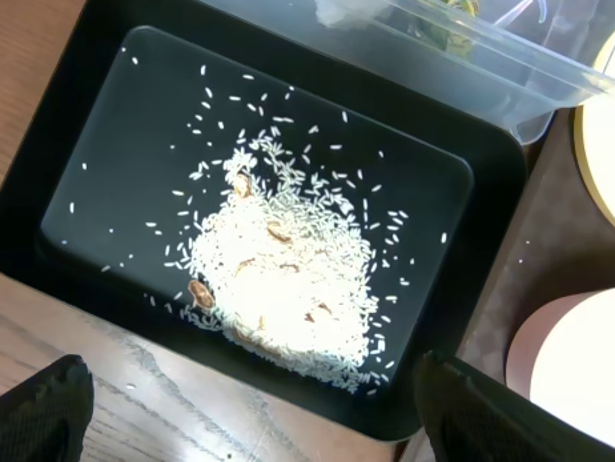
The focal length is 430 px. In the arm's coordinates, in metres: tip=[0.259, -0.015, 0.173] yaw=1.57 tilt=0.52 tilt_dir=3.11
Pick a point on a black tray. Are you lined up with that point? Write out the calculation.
Black tray: at (449, 173)
Spot straight below the gripper: (242, 293)
Error right in the picture ≈ 0.133 m
Error up in the picture ≈ 0.079 m
Picture right, in the arm's axes = (cos(yaw), sin(yaw)) = (cos(1.57), sin(1.57)) = (0.001, 1.000)
Picture up, in the arm's axes = (-sin(yaw), cos(yaw)) = (-1.000, 0.001)
Move = error right · picture right + error up · picture up = 0.133 · (0.001, 1.000) + 0.079 · (-1.000, 0.001) = (-0.079, 0.133) m
Target = tip + move = (0.259, -0.015) + (-0.079, 0.133) = (0.180, 0.118) m
Length of the move = √((-0.079)² + 0.133²) = 0.155 m
Lined up (within 0.02 m)? 0.155 ≥ 0.02, so no
